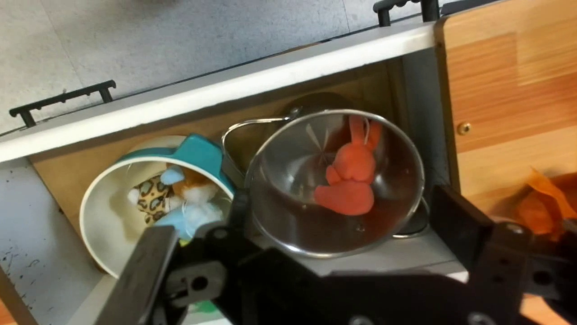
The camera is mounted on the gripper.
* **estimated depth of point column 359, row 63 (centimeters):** 19
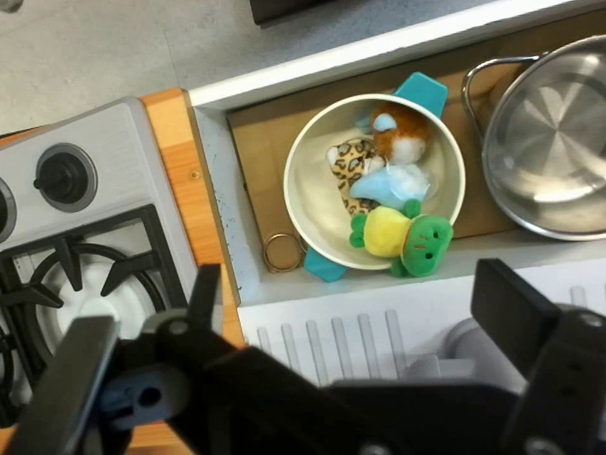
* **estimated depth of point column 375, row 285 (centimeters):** 33
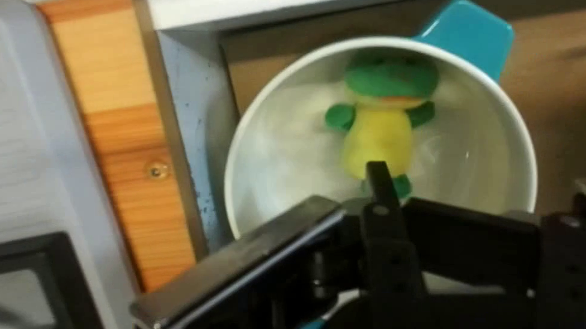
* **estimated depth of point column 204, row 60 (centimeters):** 20
